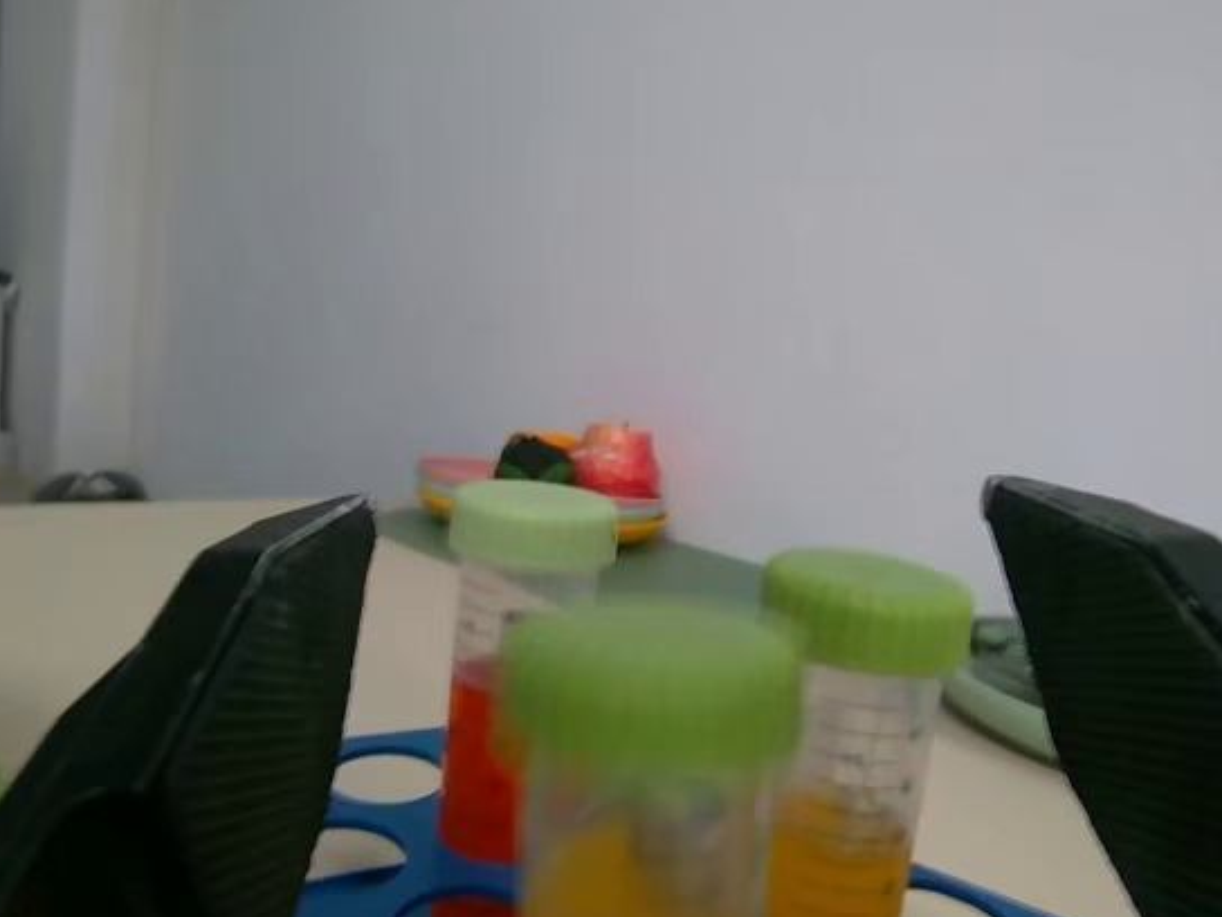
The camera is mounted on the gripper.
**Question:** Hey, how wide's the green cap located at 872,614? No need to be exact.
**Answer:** approx. 3 cm

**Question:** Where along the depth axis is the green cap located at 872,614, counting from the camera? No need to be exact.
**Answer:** approx. 13 cm

